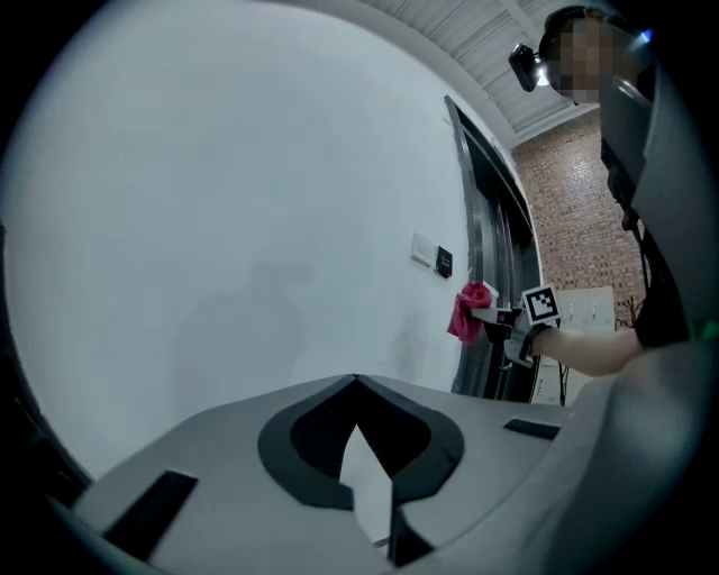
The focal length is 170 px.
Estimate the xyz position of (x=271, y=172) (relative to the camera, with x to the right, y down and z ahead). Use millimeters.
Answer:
(-185, -241, 304)

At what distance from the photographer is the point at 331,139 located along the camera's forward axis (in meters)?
0.378

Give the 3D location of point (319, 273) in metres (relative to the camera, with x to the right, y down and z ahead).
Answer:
(-0.076, -0.022, 0.336)

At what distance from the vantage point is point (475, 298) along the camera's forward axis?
31.5 cm

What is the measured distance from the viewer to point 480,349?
946 millimetres

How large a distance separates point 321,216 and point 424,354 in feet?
1.454

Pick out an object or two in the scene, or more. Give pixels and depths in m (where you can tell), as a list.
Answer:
- cloth (465, 308): 0.327 m
- brick wall (574, 213)

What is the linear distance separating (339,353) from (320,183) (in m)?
0.380

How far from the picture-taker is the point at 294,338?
0.299 metres

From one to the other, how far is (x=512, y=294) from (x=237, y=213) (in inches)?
67.23

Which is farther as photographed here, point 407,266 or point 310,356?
point 407,266

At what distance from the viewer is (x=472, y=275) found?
55.9cm

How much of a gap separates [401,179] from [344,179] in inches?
8.23

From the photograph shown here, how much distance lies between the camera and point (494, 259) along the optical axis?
1137 millimetres

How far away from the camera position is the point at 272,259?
297 millimetres

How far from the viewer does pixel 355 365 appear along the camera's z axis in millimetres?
346

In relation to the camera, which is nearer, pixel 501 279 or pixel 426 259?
pixel 426 259

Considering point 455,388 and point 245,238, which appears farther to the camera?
point 455,388
